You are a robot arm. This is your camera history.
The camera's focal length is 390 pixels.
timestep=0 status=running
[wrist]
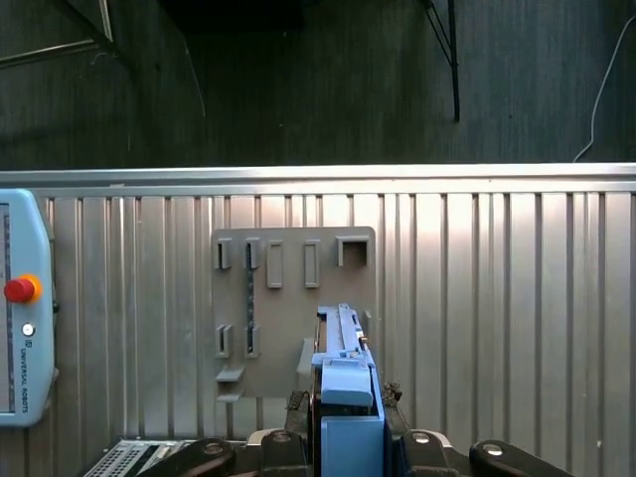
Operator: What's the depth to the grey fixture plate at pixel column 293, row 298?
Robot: 49.4 centimeters
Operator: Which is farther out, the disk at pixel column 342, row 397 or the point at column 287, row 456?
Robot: the disk at pixel column 342, row 397
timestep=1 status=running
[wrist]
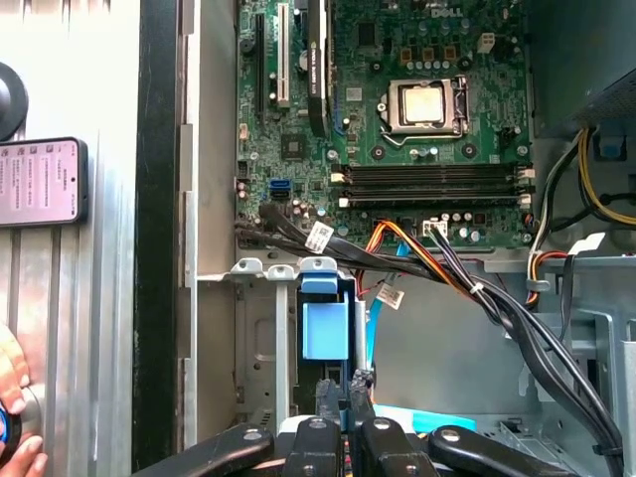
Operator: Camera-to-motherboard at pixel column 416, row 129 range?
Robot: 32.4 centimeters
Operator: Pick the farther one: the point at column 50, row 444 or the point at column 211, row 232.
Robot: the point at column 50, row 444
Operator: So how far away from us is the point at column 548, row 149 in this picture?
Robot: 33.1 centimeters
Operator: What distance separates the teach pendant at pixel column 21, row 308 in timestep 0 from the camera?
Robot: 47.0 centimeters
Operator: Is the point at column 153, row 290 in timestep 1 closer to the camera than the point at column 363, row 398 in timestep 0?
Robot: no
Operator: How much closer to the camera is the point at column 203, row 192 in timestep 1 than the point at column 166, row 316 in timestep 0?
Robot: 25.0 centimeters
